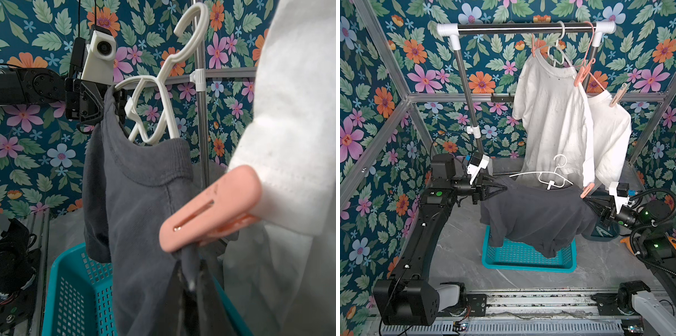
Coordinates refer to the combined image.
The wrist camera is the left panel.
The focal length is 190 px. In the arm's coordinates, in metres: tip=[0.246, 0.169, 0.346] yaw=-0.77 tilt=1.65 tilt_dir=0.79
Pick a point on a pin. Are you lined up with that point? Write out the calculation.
Pin: pixel (211, 207)
Going straight down, the gripper lands at: (187, 271)
Offset right in the image ≈ 0.012 m
Offset up in the image ≈ -0.008 m, ignoring height (the point only appears above the landing spot because of the viewpoint)
Image right, in the arm's axes = (cos(yaw), sin(yaw)) = (cos(-0.77), sin(-0.77)) = (0.718, -0.696)
Image up, in the arm's axes = (-sin(yaw), cos(yaw)) = (0.696, 0.718)
Move = offset right × image right + offset up × image up = 0.012 × (0.718, -0.696) + (-0.008) × (0.696, 0.718) = (0.003, -0.014) m
Goal = tip + move = (0.246, 0.169) + (0.003, -0.014) = (0.249, 0.155) m
Length of the move = √(0.003² + (-0.014)²) = 0.014 m
Lined up (within 0.02 m)? 0.014 < 0.02, so yes
